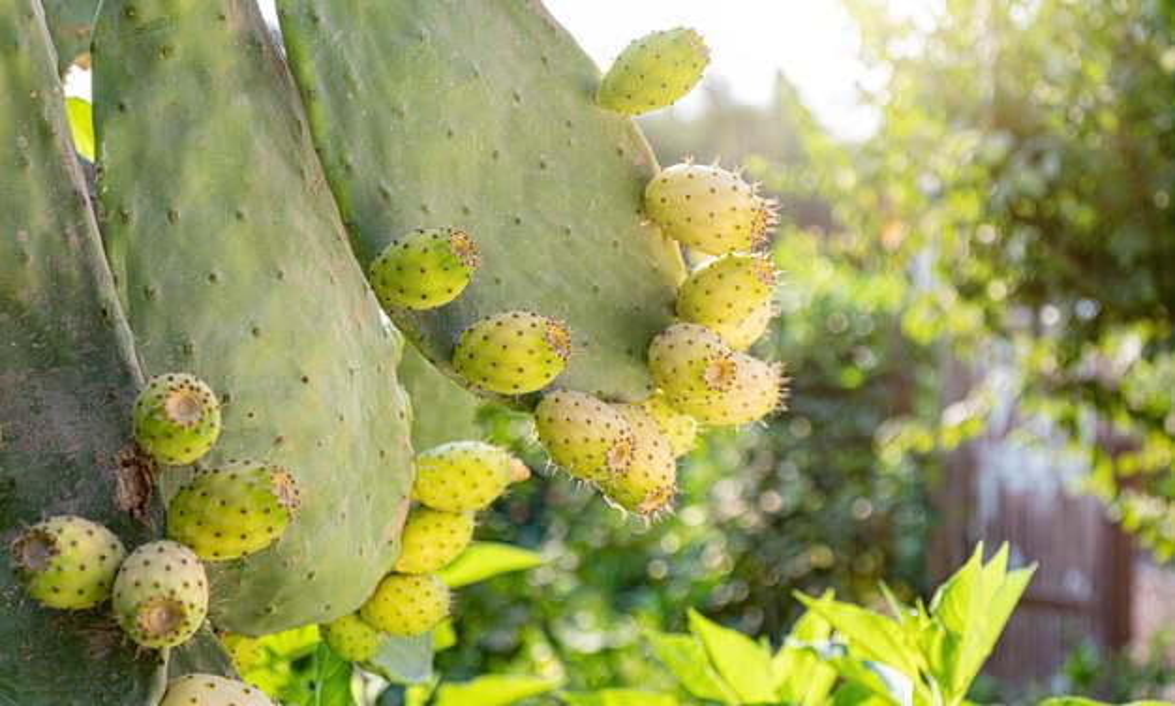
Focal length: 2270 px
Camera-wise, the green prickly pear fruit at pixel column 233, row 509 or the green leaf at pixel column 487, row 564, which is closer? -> The green prickly pear fruit
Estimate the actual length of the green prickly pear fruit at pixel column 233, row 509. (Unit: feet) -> 0.2 feet
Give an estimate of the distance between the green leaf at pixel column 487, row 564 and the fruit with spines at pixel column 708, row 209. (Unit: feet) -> 1.4 feet
